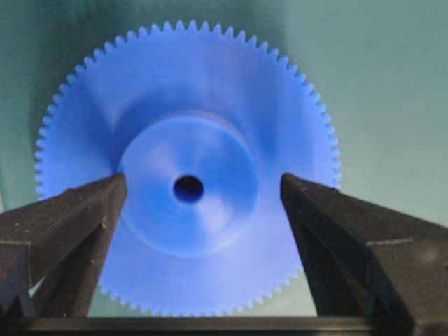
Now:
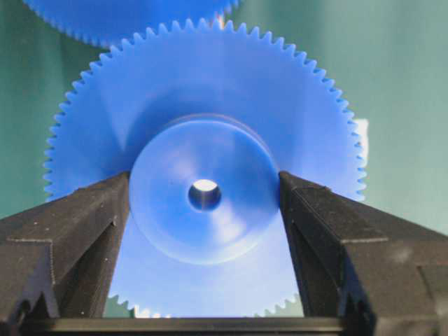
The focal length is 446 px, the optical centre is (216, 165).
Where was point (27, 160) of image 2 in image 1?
out of view
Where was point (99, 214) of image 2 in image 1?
on the gripper
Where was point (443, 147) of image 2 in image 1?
hidden
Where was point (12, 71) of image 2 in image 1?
out of view
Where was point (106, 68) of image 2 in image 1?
moved
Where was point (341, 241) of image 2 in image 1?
on the gripper
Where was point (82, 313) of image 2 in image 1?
on the gripper
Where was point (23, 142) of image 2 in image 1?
out of view
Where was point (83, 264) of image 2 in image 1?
on the gripper
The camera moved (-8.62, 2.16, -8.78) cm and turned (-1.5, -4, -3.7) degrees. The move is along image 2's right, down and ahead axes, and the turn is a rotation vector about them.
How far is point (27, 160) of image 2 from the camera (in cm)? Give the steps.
In image 1: out of view, so can't triangulate
Estimated depth ≈ 28.9 cm
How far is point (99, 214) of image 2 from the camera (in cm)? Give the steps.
In image 1: it moves with the camera, so can't triangulate
Estimated depth ≈ 12.8 cm
